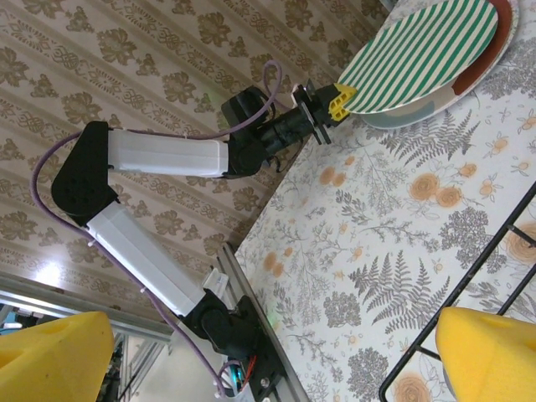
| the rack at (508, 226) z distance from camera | 0.23 m |
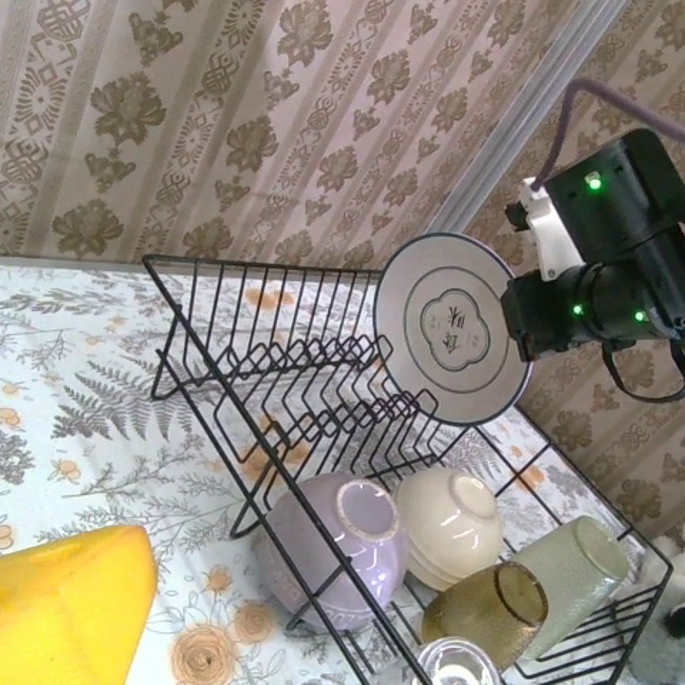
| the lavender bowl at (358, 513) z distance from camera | 0.39 m |
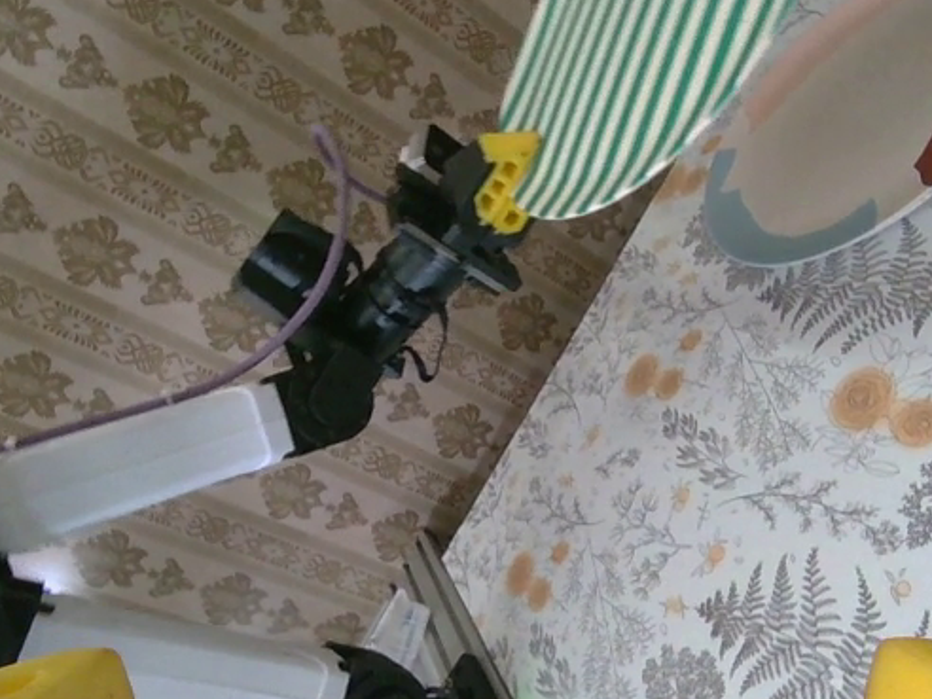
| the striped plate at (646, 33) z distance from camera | 0.40 m |
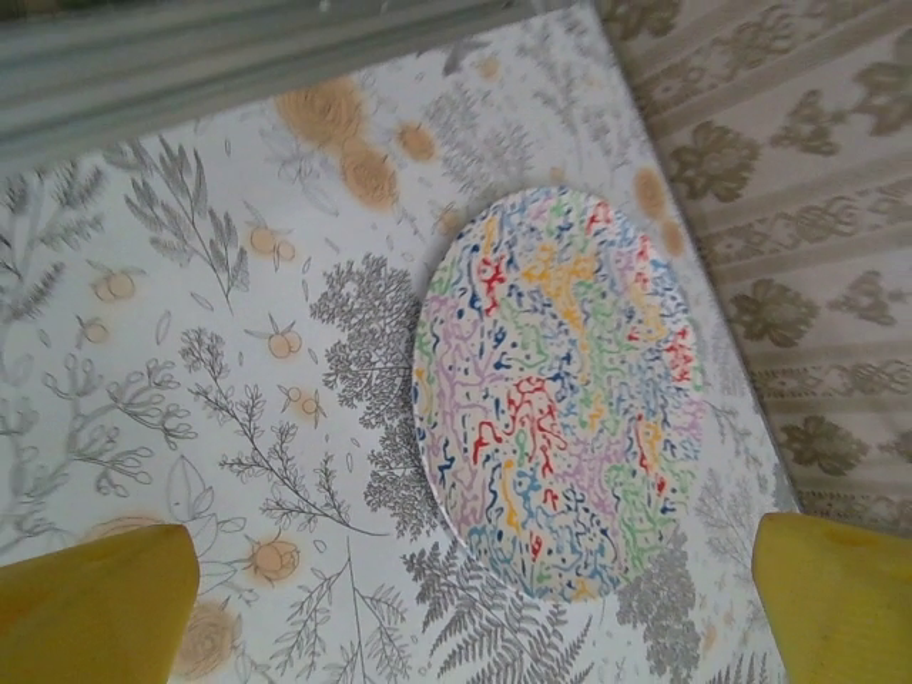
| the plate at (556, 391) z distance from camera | 0.34 m |
